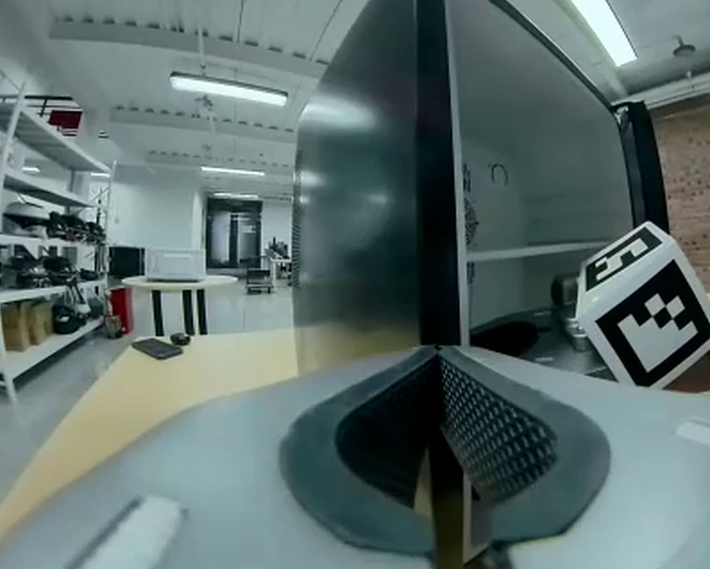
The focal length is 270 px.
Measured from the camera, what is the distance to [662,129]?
4.240 feet

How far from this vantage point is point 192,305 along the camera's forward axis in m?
3.037

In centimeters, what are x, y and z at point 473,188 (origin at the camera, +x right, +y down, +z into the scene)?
(18.4, -15.0, 38.0)

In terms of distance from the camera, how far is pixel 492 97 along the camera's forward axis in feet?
0.775

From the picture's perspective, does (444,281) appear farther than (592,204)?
No

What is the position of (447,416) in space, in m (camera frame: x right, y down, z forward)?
(0.035, 0.055, 0.105)

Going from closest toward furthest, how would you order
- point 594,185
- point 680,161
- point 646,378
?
1. point 646,378
2. point 594,185
3. point 680,161

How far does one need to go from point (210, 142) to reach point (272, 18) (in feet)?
9.291

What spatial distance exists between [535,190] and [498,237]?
11.8 cm

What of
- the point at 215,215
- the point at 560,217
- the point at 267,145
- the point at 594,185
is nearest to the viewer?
the point at 594,185

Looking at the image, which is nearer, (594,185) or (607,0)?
(594,185)

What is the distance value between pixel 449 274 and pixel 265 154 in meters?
4.966

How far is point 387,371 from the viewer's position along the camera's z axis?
98 mm

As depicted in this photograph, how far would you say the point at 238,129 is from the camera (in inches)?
140.07

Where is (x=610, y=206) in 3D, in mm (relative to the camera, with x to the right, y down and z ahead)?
(373, -99, 270)

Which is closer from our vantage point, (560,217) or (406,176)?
(406,176)

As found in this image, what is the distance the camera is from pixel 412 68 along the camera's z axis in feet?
0.350

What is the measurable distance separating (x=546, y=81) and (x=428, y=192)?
0.247 meters

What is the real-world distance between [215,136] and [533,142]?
4.525m

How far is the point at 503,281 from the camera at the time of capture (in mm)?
423

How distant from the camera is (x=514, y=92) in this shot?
21.6cm

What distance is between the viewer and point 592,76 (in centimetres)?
145.8

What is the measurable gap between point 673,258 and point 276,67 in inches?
115.40
